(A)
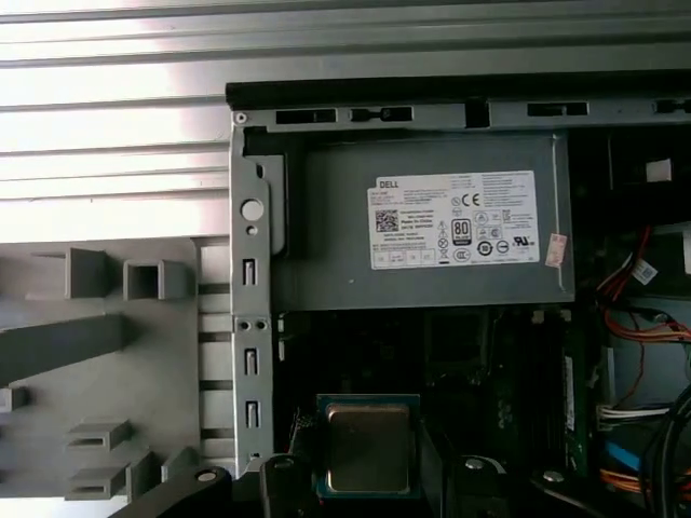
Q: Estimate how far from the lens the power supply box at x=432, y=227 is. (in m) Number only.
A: 0.196
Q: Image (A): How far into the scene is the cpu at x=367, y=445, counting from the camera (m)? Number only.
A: 0.149
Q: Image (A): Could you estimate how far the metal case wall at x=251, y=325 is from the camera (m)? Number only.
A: 0.180
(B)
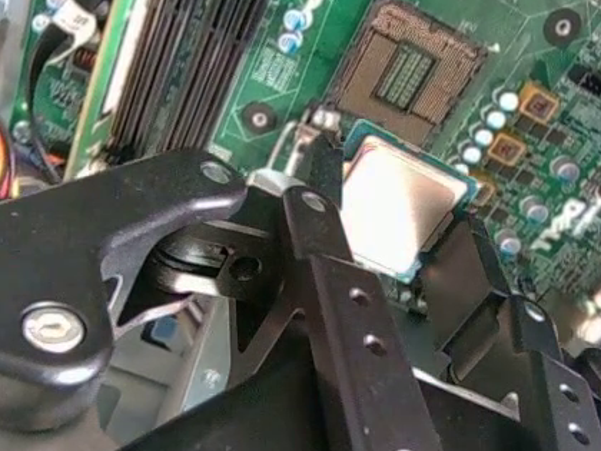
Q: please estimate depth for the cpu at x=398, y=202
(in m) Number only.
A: 0.148
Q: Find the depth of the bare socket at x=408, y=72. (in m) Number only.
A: 0.188
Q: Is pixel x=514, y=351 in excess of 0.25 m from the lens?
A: Nope
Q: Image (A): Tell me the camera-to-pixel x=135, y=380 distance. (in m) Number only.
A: 0.345
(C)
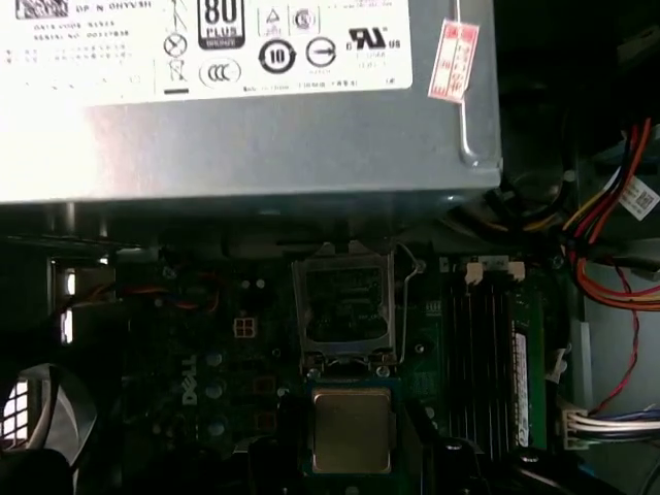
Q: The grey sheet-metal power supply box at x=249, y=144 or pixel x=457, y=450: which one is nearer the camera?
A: grey sheet-metal power supply box at x=249, y=144
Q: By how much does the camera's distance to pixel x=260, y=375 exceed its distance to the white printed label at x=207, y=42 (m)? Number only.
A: 0.136
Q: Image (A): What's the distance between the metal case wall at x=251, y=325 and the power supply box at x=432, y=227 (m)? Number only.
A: 0.092
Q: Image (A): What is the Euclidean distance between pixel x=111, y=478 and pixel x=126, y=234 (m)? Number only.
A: 0.191
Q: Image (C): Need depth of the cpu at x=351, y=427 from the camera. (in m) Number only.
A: 0.150
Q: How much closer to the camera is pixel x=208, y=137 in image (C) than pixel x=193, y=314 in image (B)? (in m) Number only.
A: 0.161
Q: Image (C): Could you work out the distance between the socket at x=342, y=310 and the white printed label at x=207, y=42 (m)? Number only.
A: 0.158
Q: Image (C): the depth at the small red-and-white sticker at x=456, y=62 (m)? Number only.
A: 0.075
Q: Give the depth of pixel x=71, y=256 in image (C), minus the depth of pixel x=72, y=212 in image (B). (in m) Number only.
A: 0.103
